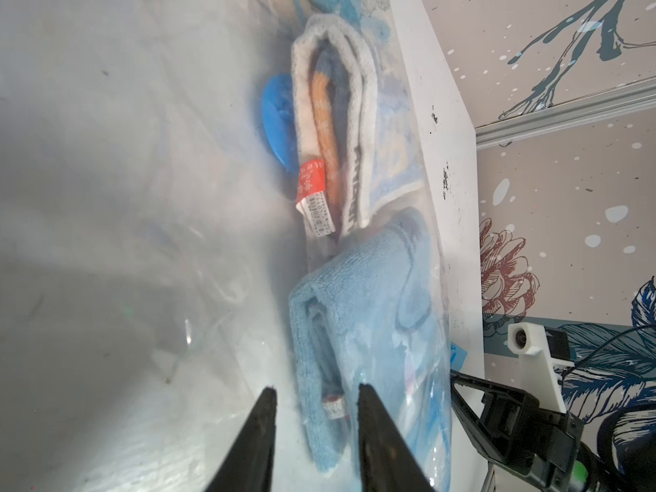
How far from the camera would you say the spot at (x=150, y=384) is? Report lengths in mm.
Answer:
Roughly 97 millimetres
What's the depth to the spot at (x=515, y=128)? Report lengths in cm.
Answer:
Roughly 70.0 centimetres
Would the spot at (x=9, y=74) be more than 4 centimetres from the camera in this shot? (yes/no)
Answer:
Yes
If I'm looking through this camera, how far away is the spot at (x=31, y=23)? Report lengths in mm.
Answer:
Roughly 75 millimetres
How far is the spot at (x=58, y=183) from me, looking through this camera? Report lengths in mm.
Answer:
Roughly 79 millimetres
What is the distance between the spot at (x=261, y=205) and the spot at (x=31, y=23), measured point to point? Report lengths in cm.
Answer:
Roughly 9.3 centimetres
